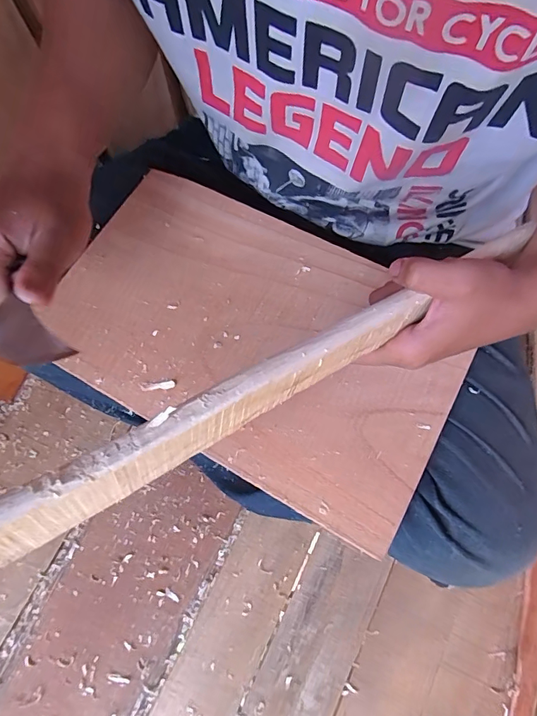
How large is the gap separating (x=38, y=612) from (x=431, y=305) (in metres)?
0.542

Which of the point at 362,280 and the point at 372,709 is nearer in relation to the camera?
the point at 362,280

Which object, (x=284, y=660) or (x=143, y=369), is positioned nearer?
(x=143, y=369)

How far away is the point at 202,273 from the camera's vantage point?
37.7 centimetres

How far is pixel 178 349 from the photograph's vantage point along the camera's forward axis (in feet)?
1.154

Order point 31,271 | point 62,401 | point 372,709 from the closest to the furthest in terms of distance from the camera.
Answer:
1. point 31,271
2. point 372,709
3. point 62,401

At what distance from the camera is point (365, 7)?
0.755ft

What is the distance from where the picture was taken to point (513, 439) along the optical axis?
1.111 feet

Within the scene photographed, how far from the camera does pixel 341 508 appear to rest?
1.004 ft

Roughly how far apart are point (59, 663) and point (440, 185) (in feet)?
2.051

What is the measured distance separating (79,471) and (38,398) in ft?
1.487

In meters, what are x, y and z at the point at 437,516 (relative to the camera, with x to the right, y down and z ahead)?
(0.123, 0.116, 0.322)

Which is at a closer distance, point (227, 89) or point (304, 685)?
point (227, 89)

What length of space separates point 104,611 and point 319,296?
0.439 meters

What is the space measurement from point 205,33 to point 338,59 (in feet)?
0.336

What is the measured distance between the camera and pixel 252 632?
50.0 cm

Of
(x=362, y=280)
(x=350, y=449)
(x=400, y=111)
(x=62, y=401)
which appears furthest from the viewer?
(x=62, y=401)

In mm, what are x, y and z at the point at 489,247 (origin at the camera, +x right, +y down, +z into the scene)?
(155, -78, 309)

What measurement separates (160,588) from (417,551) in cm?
32.3

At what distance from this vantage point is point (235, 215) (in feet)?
1.302

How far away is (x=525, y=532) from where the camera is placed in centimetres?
31.0

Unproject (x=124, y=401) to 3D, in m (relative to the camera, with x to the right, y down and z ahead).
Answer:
(-0.111, 0.033, 0.338)

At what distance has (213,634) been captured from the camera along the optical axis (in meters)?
0.497
